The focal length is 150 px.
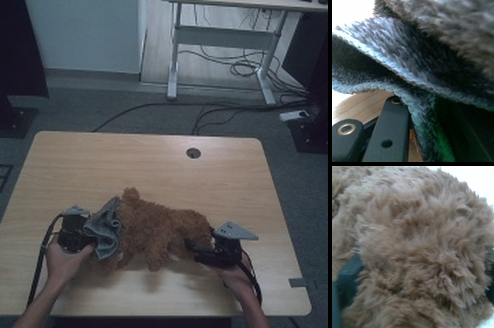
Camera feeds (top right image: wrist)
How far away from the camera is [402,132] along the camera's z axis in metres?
0.058

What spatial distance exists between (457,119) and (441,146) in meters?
0.016

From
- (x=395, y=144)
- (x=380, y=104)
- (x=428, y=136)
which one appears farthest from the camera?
(x=380, y=104)

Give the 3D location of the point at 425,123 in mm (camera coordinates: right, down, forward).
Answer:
(6, 21, 73)

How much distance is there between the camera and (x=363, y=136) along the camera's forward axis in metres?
0.062

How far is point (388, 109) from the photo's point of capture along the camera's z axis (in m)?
0.072

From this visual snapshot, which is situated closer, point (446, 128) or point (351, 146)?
point (351, 146)

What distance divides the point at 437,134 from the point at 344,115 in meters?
0.082

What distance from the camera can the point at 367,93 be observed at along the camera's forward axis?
0.439 ft

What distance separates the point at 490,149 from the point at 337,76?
8.6 cm

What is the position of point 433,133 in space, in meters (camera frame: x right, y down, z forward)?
(0.010, 0.026, 0.073)

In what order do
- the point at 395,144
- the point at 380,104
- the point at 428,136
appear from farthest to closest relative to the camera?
the point at 380,104 > the point at 428,136 > the point at 395,144

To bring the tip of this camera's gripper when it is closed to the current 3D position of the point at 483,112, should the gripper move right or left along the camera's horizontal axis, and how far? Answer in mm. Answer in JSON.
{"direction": "right", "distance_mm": 23}

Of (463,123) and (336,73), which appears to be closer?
(463,123)

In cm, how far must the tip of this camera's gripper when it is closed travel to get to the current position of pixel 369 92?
5.5

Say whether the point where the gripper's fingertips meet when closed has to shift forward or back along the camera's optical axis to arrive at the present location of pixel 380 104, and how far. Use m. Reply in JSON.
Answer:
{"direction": "forward", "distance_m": 0.021}

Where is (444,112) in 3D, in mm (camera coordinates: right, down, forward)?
(18, 18, 84)

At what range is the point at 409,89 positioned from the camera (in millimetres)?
81

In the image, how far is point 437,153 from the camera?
7.1 centimetres

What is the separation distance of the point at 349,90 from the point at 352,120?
0.94 inches

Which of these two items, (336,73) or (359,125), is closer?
(359,125)

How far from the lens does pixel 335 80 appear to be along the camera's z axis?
8.7cm

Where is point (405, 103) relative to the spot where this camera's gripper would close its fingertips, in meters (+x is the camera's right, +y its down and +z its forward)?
(-0.014, 0.009, -0.036)

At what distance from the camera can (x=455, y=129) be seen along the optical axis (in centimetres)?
7.3

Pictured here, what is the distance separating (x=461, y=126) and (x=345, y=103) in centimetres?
9.8

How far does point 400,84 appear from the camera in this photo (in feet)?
0.275

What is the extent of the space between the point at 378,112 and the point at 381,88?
58mm
